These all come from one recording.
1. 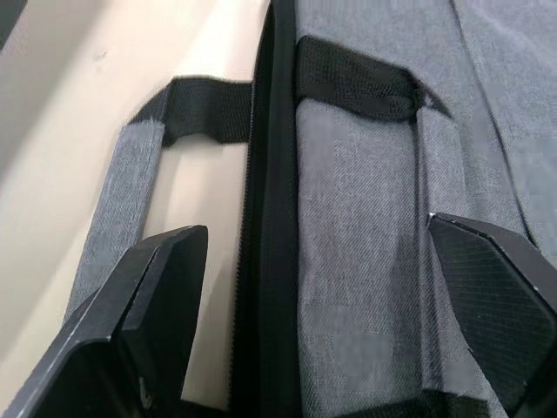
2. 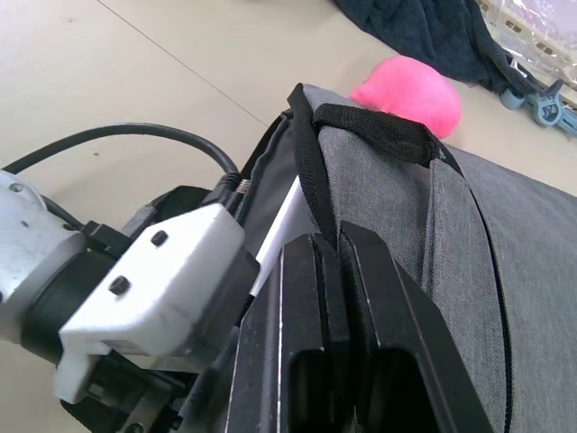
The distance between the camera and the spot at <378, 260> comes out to 0.071 metres.
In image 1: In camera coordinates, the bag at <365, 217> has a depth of 0.112 metres.
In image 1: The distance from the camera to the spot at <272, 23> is 0.154 metres.
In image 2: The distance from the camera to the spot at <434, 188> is 0.120 metres.
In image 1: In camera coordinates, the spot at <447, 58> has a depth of 0.162 metres.
